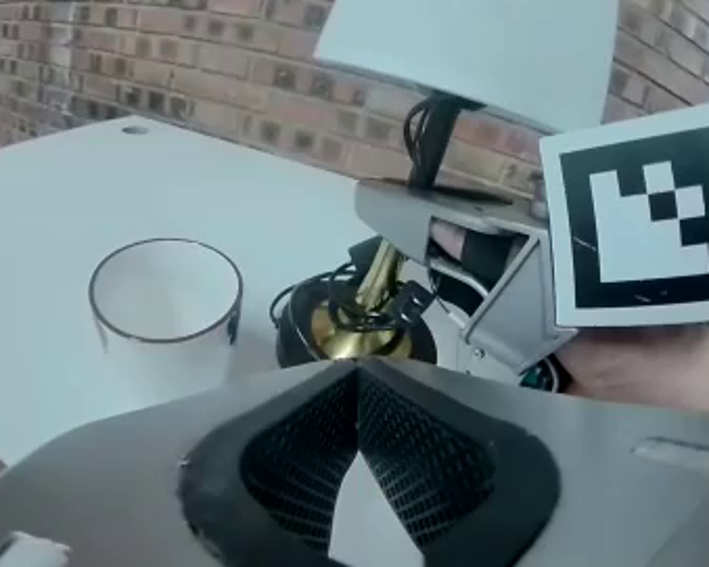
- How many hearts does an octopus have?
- An octopus has three hearts.
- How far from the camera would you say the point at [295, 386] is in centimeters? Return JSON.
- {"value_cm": 10.2}
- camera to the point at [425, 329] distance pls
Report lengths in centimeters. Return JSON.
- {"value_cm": 28.5}
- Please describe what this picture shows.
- A wrist-mounted or hand-held gripper camera looks over a white table bearing a white cup with a dark rim and a lamp with a brass-coloured base, while a hand holds a second gripper device bearing a black-and-white square marker.
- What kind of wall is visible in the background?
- The wall in the background is made of brick.
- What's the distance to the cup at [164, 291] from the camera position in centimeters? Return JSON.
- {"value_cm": 18.4}
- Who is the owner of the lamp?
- The photo cannot tell.
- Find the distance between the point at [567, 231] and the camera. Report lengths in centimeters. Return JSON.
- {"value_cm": 9.0}
